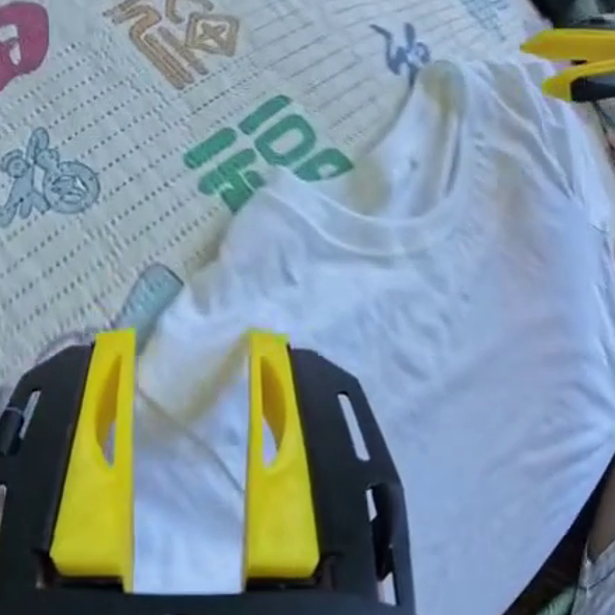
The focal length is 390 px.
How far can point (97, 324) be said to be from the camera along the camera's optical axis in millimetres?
173

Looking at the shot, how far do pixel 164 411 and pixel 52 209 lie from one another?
12.0cm

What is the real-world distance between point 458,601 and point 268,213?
35.7cm

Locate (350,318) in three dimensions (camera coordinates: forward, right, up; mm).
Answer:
(235, 26, -6)

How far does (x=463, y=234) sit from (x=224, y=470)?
0.226m

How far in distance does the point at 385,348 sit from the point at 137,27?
0.250 metres

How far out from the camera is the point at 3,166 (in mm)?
155

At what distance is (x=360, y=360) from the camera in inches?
9.32

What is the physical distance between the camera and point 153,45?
195mm

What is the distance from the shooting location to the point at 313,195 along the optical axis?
22.9cm

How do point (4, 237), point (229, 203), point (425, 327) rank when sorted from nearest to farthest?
point (4, 237)
point (229, 203)
point (425, 327)

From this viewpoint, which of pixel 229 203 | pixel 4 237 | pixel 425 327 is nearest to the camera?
pixel 4 237

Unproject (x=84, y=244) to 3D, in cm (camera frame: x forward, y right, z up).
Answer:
(17.3, -10.9, 3.3)

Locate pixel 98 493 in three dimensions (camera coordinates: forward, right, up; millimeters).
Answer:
(62, -38, -36)

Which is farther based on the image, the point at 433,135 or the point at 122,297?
the point at 433,135

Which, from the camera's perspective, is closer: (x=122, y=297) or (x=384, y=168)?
(x=122, y=297)

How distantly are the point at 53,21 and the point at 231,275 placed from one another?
19.6 cm

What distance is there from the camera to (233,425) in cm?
20.1

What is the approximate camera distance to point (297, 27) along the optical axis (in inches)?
9.29

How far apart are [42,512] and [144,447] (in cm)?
13.3

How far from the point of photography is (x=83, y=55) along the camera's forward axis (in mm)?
177

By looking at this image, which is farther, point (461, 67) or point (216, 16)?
point (461, 67)

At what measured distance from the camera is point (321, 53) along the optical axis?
242 millimetres
